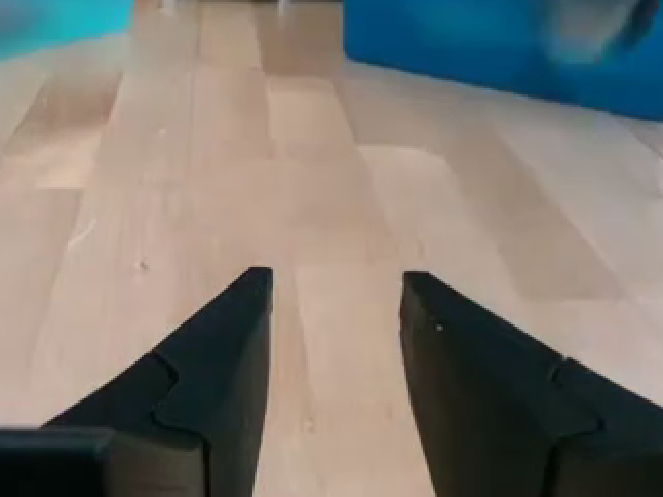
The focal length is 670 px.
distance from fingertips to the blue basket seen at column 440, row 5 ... 15 in
